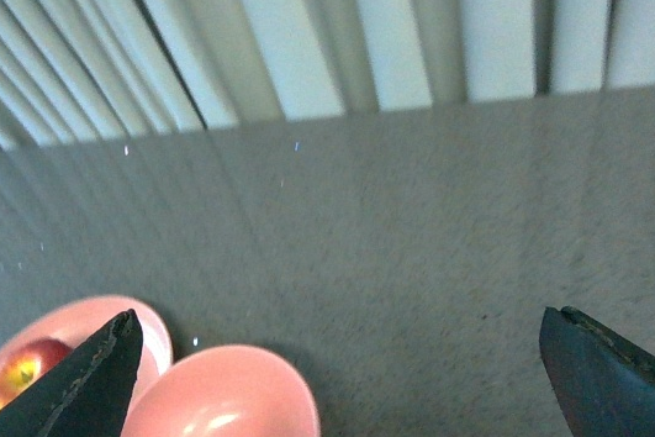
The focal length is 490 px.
If this photo were flipped top-to-bottom, on which side would the apple appear, left or right? Left
Seen through the front of a slide of this image, which side holds the apple, right or left? Left
